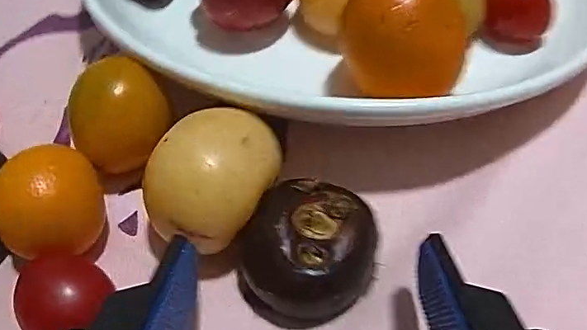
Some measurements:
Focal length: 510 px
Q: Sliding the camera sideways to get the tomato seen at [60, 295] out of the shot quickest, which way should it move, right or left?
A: Right
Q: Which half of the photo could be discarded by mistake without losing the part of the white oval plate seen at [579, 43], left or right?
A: Left
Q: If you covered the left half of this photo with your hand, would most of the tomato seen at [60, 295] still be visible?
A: No
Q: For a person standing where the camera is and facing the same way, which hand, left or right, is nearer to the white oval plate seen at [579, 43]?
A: Right
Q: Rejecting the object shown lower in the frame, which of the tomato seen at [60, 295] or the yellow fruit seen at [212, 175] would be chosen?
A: The yellow fruit
